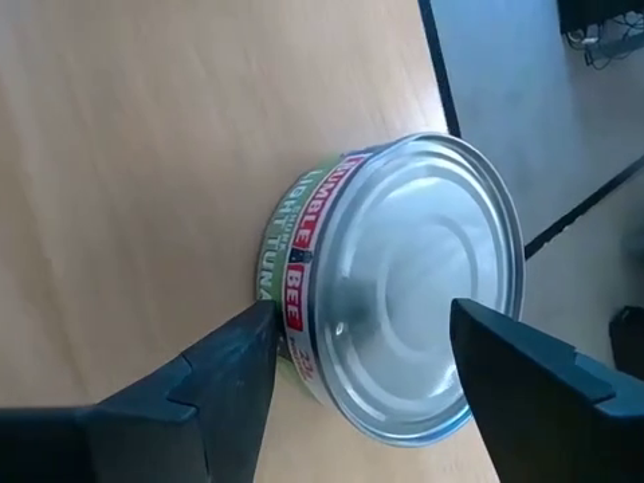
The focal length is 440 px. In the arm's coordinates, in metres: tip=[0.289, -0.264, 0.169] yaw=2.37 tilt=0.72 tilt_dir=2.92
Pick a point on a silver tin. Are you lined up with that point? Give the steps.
Silver tin: at (395, 290)
Spot straight below the gripper: (359, 315)
Gap right in the picture ≈ 0.013 m
Gap up in the picture ≈ 0.005 m
Picture right, in the arm's axes = (cos(yaw), sin(yaw)) = (cos(2.37), sin(2.37)) = (-0.717, 0.697)
Picture up, in the arm's axes = (-sin(yaw), cos(yaw)) = (-0.697, -0.717)
Move = gap right × picture right + gap up × picture up = 0.013 × (-0.717, 0.697) + 0.005 × (-0.697, -0.717) = (-0.013, 0.005) m
New position = tip + move = (0.289, -0.264) + (-0.013, 0.005) = (0.276, -0.259) m
Distance to move = √((-0.013)² + 0.005²) = 0.014 m
Lined up (within 0.02 m)? 0.014 < 0.02, so yes
